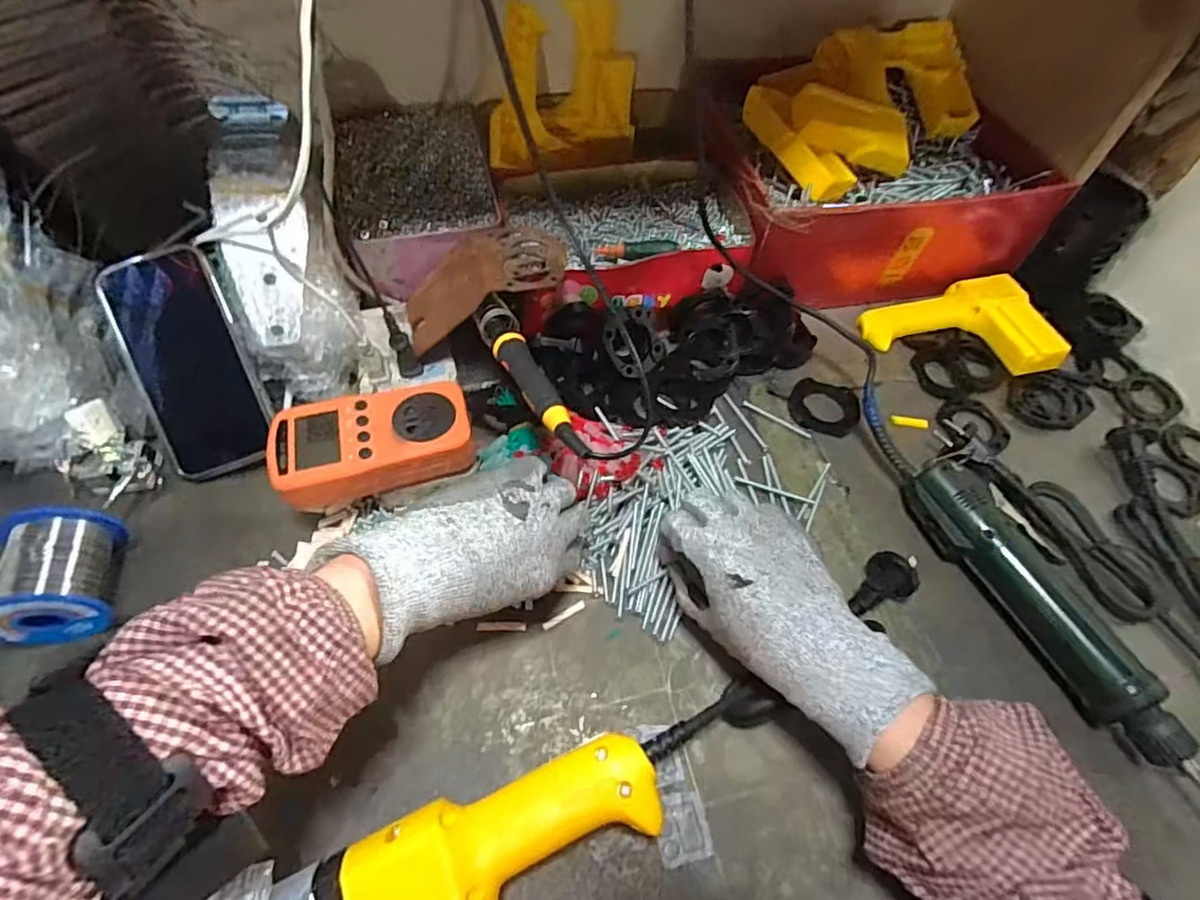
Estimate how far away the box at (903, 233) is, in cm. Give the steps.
Edges: (702, 87), (1078, 187)
Actual size ≈ 38.7 cm
Size in pixels = √((1078 - 702)² + (187 - 87)²) = 389 px
Focal length ≈ 580 px
Distance from the camera = focal length × actual size / size in pixels = 580 × 38.7 / 389 = 57.7 cm
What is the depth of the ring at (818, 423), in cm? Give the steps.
Edges: (787, 399), (861, 417)
Actual size ≈ 6.5 cm
Size in pixels = √((861 - 787)² + (417 - 399)²) = 76 px
Distance from the camera = focal length × actual size / size in pixels = 580 × 6.5 / 76 = 49.6 cm
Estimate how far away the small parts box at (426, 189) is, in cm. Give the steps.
Edges: (406, 105), (405, 299)
Actual size ≈ 18.3 cm
Size in pixels = √((406 - 405)² + (299 - 105)²) = 194 px
Distance from the camera = focal length × actual size / size in pixels = 580 × 18.3 / 194 = 54.7 cm
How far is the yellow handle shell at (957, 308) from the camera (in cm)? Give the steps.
Edges: (860, 315), (1071, 351)
Actual size ≈ 20.1 cm
Size in pixels = √((1071 - 860)² + (351 - 315)²) = 214 px
Distance from the camera = focal length × actual size / size in pixels = 580 × 20.1 / 214 = 54.5 cm
